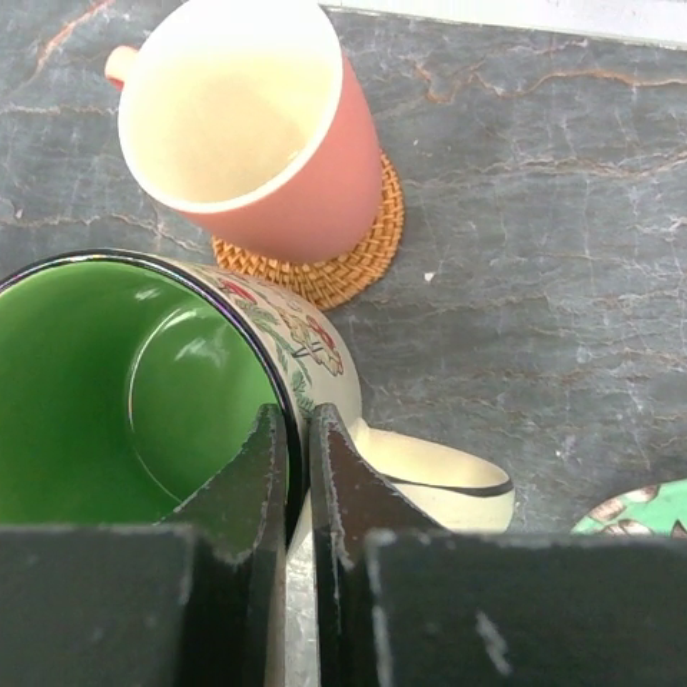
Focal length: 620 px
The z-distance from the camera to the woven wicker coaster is 294 mm.
